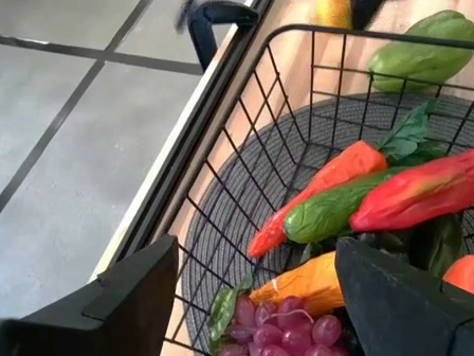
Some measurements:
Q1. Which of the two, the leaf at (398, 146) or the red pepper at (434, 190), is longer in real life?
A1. The red pepper

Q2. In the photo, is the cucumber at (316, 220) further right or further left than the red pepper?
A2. Left

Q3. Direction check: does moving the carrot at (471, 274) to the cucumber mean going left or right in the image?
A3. Left

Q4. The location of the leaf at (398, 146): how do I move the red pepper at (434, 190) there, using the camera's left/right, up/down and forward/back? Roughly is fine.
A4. Left 0 mm, up 38 mm, forward 53 mm

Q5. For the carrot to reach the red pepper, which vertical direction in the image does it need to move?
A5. Up

